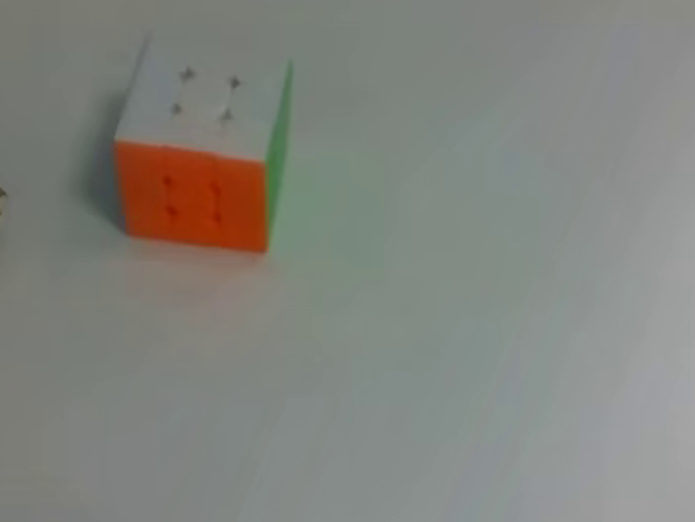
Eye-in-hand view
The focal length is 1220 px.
How far off is the spot at pixel column 516, row 232 from whoever took this picture?
[a] 46.7 centimeters
[b] 24.8 centimeters
=> a
The spot at pixel column 100, row 357 — depth?
[a] 26.1 centimeters
[b] 68.4 centimeters
[c] 42.3 centimeters
[d] 16.1 centimeters
=> c
how far away is the spot at pixel column 383, row 120 from the spot at pixel column 516, row 232
[a] 3.5 centimeters
[b] 7.4 centimeters
=> b
the depth at the spot at pixel column 383, row 120?
[a] 13.2 centimeters
[b] 25.6 centimeters
[c] 49.7 centimeters
=> c
Say how far the spot at pixel column 164, row 110 is from the spot at pixel column 510, row 311.
[a] 31.0 centimeters
[b] 14.3 centimeters
[c] 144.8 centimeters
[d] 67.0 centimeters
=> b
If you measured straight from the spot at pixel column 100, row 357 to the spot at pixel column 122, row 265 with a ruler, what would you get?
[a] 1.9 centimeters
[b] 4.0 centimeters
[c] 0.9 centimeters
[d] 8.3 centimeters
=> b
How much distance separates the camera from the spot at pixel column 122, row 265?
[a] 44.6 centimeters
[b] 86.3 centimeters
=> a
